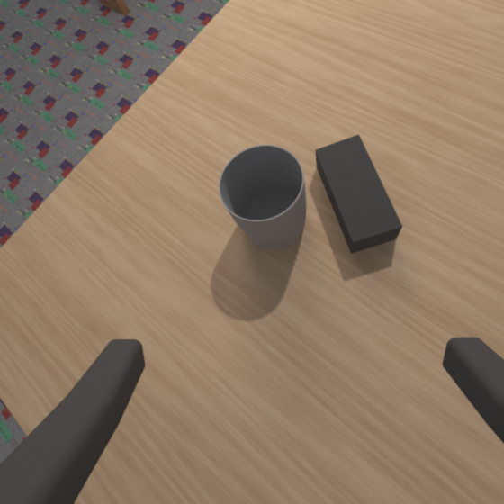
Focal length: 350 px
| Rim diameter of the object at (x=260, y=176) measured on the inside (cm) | 6.8 |
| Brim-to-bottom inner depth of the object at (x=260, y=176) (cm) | 7.3 |
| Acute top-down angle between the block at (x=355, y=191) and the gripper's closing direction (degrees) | 75 |
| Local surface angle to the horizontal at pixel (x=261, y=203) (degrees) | 0 |
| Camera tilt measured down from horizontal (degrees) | 68 |
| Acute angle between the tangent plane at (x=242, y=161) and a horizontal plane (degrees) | 90 |
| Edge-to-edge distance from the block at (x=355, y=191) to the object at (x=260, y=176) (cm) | 2.4 |
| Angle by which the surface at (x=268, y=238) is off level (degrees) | 87 |
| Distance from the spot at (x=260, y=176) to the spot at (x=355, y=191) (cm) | 8.9 |
